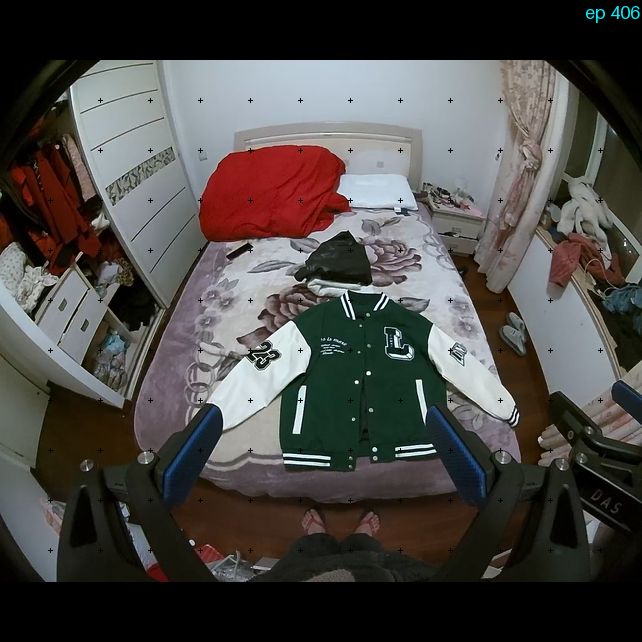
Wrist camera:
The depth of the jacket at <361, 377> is 0.763 meters.
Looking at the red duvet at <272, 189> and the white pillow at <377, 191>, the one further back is the white pillow.
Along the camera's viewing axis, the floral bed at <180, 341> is 0.903 meters out.
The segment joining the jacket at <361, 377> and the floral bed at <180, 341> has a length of 0.739 meters.
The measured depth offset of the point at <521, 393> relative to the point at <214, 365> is 0.307 meters.
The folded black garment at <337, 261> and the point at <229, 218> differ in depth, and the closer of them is the folded black garment at <337, 261>.
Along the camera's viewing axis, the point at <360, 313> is 0.898 meters out.
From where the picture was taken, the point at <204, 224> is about 1.246 meters away.
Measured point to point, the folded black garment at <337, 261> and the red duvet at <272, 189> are 0.664 meters apart.
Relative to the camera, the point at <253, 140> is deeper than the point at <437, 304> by 0.436 meters.
